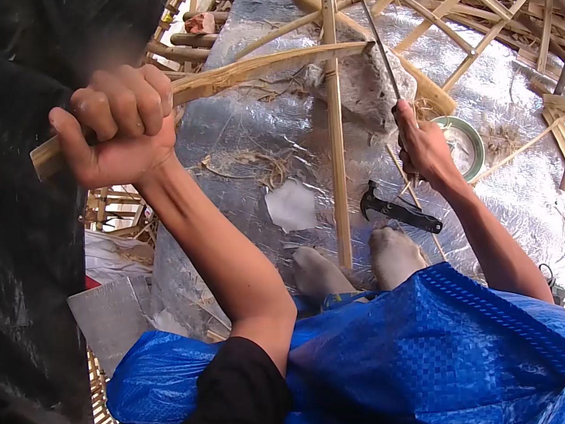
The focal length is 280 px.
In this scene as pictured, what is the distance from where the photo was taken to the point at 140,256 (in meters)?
1.31

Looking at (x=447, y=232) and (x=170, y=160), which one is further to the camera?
(x=447, y=232)

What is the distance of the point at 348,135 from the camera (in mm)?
514

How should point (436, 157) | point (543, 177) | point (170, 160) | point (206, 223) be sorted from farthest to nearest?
point (543, 177) > point (436, 157) > point (206, 223) > point (170, 160)

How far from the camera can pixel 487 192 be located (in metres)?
0.42

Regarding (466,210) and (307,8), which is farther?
(307,8)

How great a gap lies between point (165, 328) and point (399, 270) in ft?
2.17

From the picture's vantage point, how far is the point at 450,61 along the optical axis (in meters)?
0.43

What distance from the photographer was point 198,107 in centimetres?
64.7

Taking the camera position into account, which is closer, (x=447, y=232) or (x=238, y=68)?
(x=238, y=68)

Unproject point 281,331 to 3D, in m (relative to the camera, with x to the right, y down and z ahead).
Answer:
(-0.006, 0.147, 0.323)

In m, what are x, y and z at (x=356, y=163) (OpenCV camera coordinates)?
(0.140, -0.092, 0.509)

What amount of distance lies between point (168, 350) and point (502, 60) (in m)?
0.79

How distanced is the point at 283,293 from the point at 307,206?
23.8cm

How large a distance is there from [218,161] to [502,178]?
0.61 metres

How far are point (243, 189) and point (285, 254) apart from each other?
0.535 ft

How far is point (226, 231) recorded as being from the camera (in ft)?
0.96

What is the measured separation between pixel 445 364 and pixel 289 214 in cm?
47.2

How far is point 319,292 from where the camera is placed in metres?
0.52

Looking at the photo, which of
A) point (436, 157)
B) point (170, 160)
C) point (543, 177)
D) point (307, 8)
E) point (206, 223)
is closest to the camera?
point (170, 160)

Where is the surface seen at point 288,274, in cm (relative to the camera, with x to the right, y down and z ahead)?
(1.0, 13.3, 58.3)

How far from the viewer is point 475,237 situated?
0.30 meters

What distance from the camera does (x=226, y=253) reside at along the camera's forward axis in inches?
11.43
